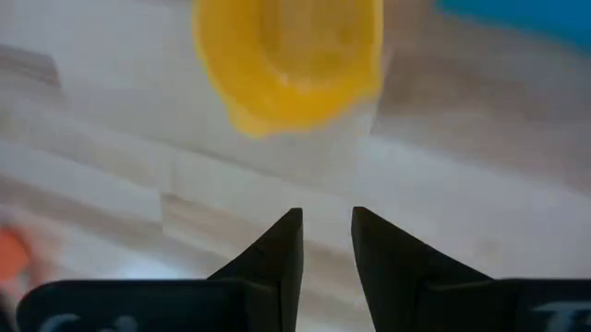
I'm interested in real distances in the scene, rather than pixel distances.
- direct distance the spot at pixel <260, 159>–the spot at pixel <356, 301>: 13.1 centimetres
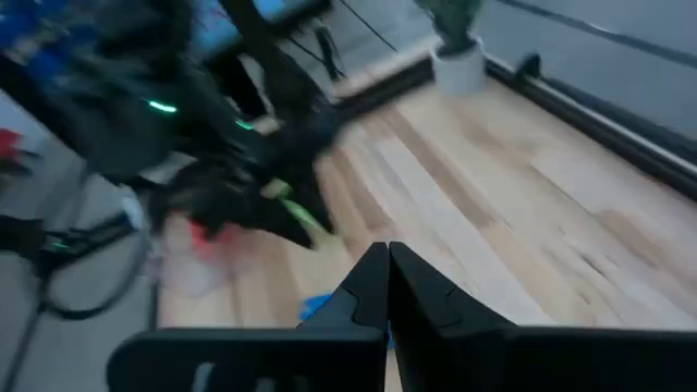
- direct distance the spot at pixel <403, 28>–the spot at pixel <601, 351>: 325.2 centimetres
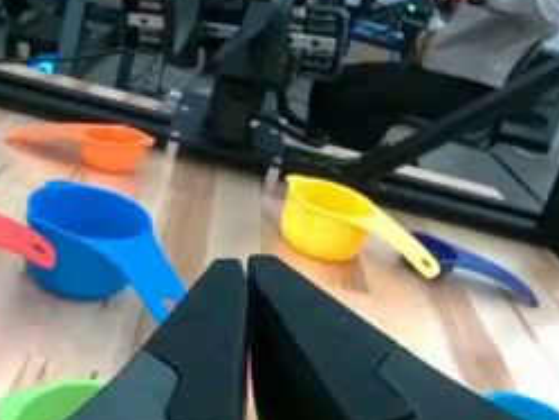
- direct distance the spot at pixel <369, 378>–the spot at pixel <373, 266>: 56.5 centimetres
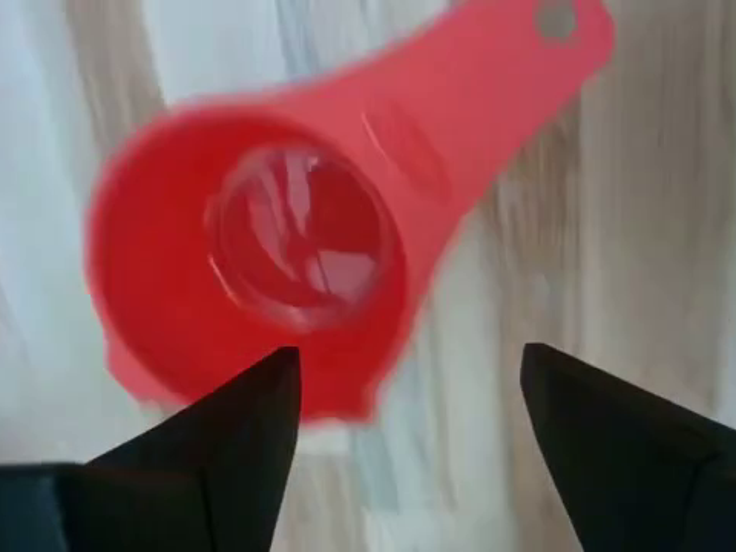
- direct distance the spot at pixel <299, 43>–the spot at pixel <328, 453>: 15.2 centimetres
